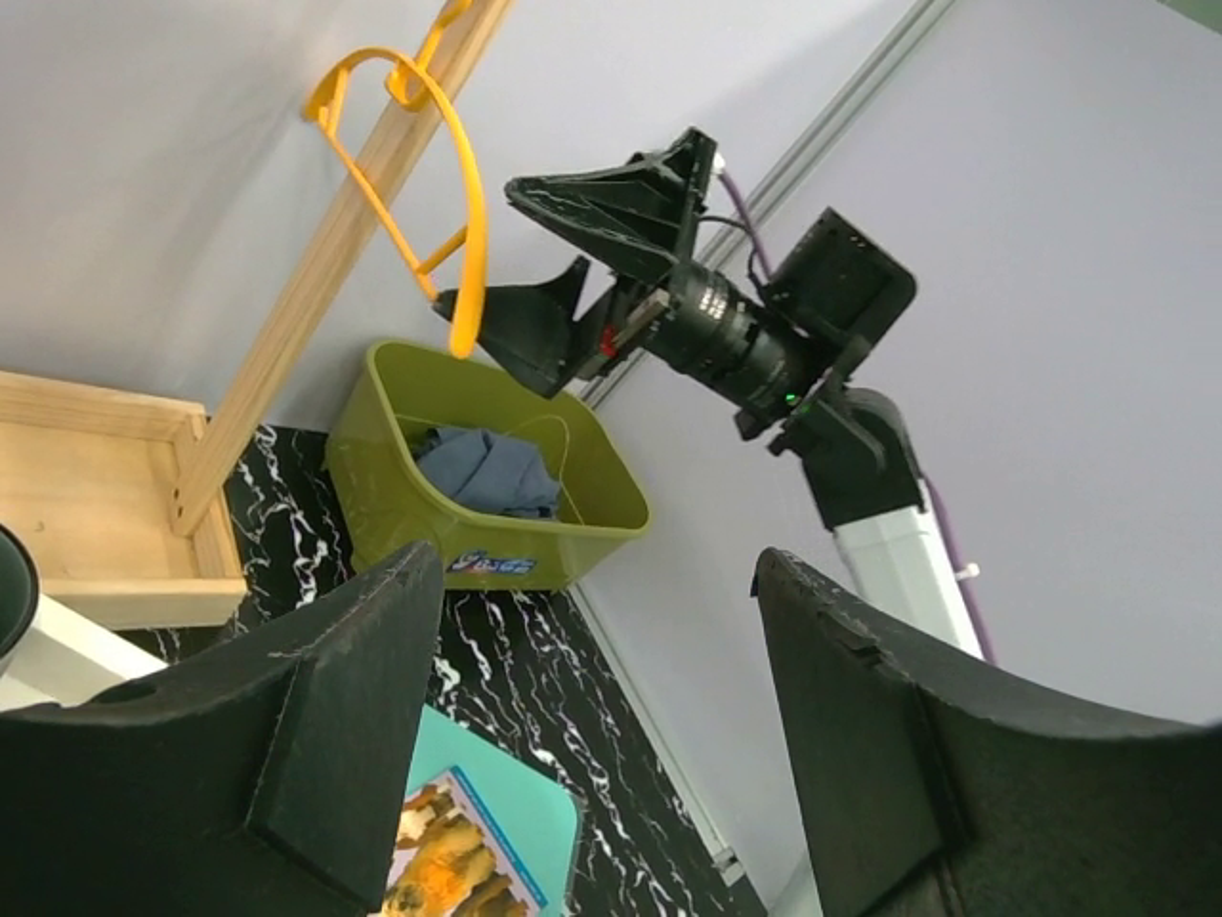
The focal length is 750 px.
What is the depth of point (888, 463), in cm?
41.0
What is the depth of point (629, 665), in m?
1.033
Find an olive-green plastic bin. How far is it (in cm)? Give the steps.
Pixel: (413, 390)
Opposite edges: (328, 440), (644, 529)
Apparent span = sqrt((644 - 328)^2 + (529 - 440)^2) = 328 px
Actual span ≈ 41.5 cm
Distance = focal length * actual span / apparent span = 750 * 41.5 / 328 = 94.9 cm
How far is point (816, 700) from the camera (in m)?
0.107
